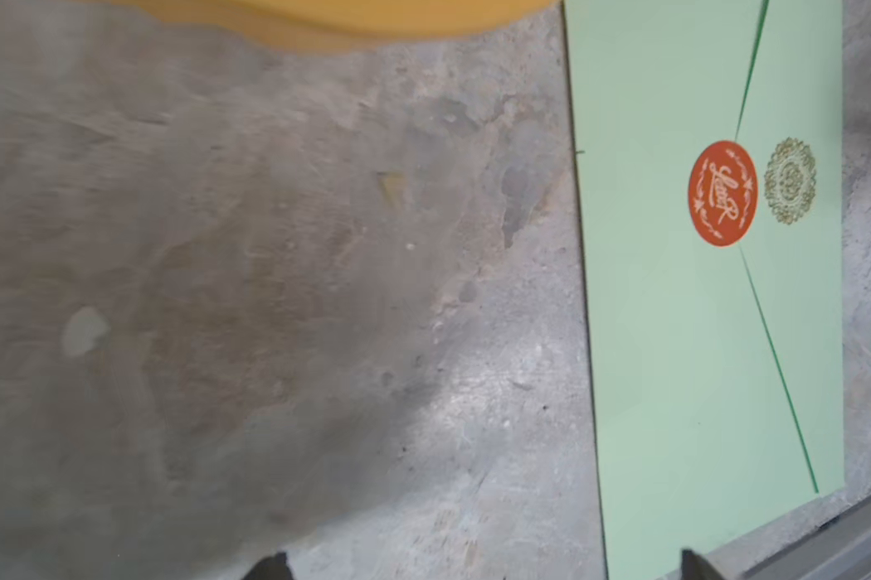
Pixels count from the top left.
### Let me know the depth of the pale green envelope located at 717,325. I need it in cm.
17.6

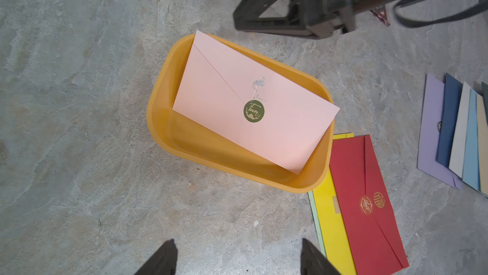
### Let me know the depth of the pink envelope located at 234,96. I need it in cm.
26.1

